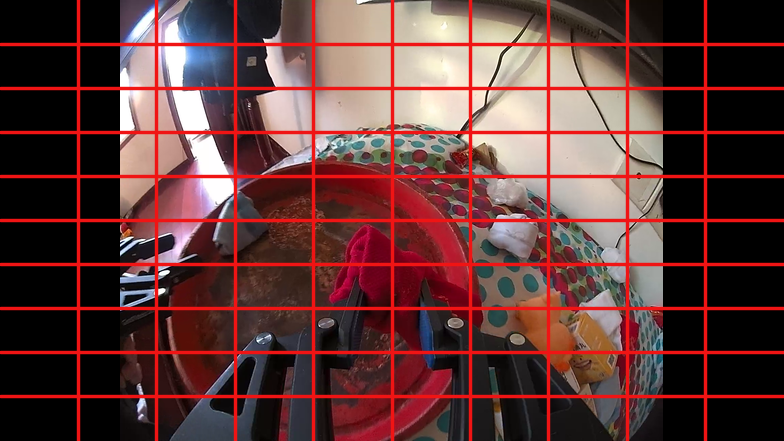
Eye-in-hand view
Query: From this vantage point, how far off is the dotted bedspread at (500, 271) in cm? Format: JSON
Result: {"estimate_cm": 21.3}
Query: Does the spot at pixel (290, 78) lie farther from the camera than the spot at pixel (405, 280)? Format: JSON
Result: {"estimate": true}
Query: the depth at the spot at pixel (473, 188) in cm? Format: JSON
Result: {"estimate_cm": 30.6}
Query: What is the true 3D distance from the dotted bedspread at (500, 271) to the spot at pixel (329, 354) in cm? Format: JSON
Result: {"estimate_cm": 20.9}
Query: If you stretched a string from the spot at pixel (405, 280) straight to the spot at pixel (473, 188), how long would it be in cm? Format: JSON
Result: {"estimate_cm": 25.1}
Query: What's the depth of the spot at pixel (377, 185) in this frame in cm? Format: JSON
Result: {"estimate_cm": 26.4}
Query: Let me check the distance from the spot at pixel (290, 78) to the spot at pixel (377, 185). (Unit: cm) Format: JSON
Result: {"estimate_cm": 96.8}
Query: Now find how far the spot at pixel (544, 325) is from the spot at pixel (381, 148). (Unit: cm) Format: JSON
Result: {"estimate_cm": 34.2}
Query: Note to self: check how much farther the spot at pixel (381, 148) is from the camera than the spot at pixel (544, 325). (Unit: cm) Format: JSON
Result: {"estimate_cm": 21.1}
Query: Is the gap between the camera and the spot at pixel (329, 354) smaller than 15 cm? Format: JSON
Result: {"estimate": true}
